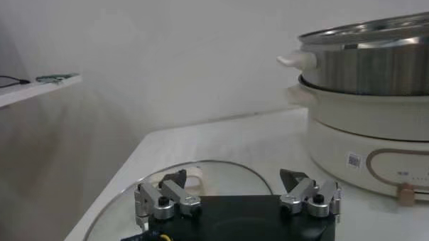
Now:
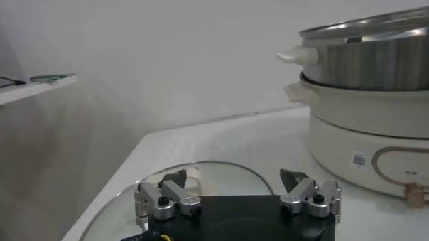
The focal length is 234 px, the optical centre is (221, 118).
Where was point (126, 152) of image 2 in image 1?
[128, 151]
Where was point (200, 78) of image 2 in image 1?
[201, 79]
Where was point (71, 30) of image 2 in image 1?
[74, 30]
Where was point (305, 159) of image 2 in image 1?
[303, 159]
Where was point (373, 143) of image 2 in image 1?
[368, 145]
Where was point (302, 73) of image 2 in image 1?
[301, 77]
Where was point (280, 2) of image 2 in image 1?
[281, 5]
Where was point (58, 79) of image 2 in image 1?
[63, 79]
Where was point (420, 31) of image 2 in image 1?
[414, 40]
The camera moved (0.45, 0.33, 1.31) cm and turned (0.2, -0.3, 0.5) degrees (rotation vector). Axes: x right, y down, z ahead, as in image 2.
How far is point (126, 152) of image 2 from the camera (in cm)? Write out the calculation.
Match in image 1: (128, 151)
Lens distortion: small
Corrected for the turn = (128, 151) rotated by (-0.2, 0.3, -0.5) degrees = (130, 153)
Shift in x = 130 - 126 = 4 px, too small to triangulate
Estimated depth ≈ 75.8 cm
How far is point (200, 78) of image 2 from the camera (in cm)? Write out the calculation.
Match in image 1: (201, 79)
Lens distortion: small
Corrected for the turn = (201, 79) rotated by (-0.2, 0.3, -0.5) degrees = (202, 80)
Shift in x = 202 - 200 = 2 px, too small to triangulate
Estimated depth ≈ 67.5 cm
